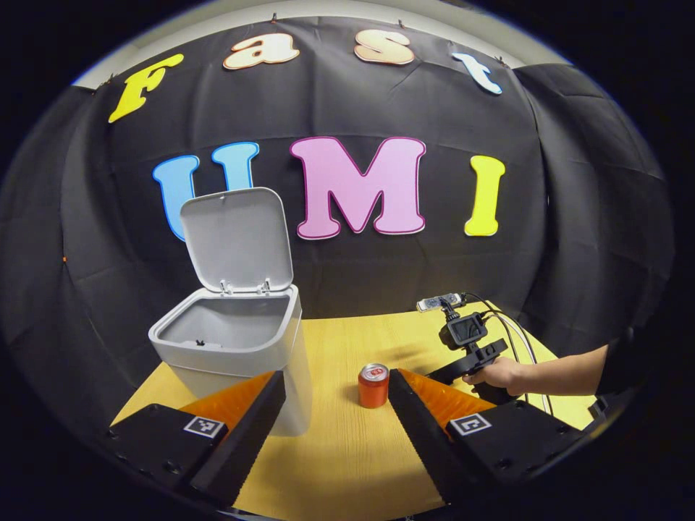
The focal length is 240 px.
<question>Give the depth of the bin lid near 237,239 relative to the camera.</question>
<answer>About 36 cm from the camera.</answer>
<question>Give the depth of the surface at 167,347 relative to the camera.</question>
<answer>About 21 cm from the camera.</answer>
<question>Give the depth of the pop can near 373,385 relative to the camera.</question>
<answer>About 37 cm from the camera.</answer>
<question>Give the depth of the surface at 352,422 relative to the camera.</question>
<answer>About 36 cm from the camera.</answer>
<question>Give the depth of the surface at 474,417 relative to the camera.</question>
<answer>About 6 cm from the camera.</answer>
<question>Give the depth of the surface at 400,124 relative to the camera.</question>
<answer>About 51 cm from the camera.</answer>
